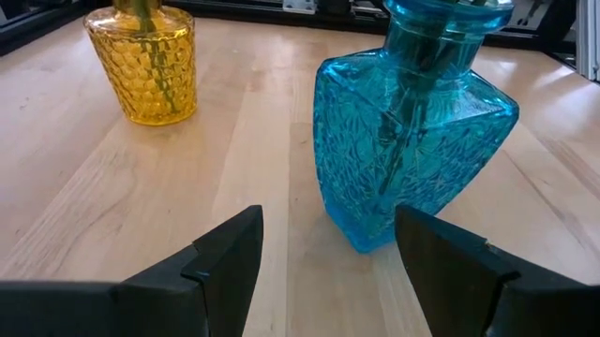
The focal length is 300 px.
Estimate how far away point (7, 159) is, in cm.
20.4
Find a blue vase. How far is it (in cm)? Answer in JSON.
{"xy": [412, 140], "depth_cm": 10.2}
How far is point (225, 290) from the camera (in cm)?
6.9
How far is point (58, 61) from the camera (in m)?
0.320
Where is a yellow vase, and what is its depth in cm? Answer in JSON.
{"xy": [145, 61], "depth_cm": 21.7}
